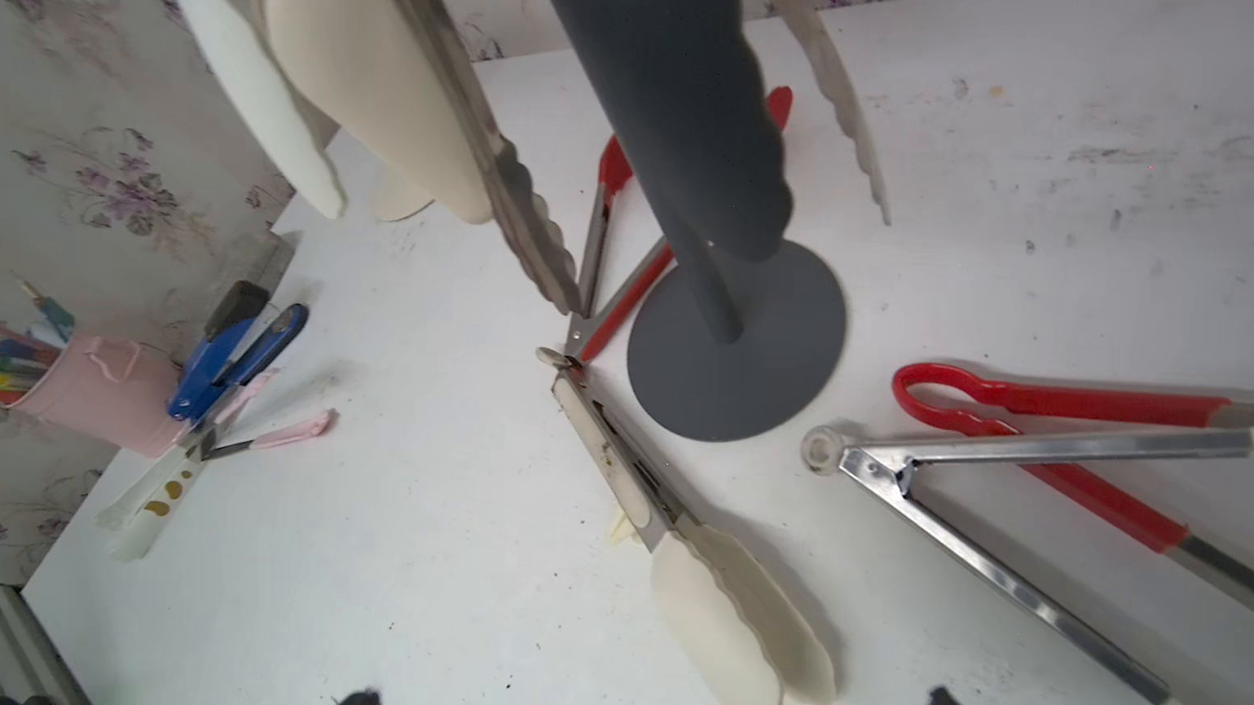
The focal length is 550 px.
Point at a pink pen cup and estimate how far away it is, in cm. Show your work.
Position in the image: (111, 381)
Opposite edges: (90, 434), (123, 340)
Size in the image = √((123 - 90)² + (434 - 340)²) = 100 px
Real size ≈ 8.9 cm
Distance = focal length × real size / size in the image = 550 × 8.9 / 100 = 49.0 cm
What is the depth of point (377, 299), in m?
0.53
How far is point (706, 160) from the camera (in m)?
0.14
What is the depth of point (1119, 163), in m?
0.30
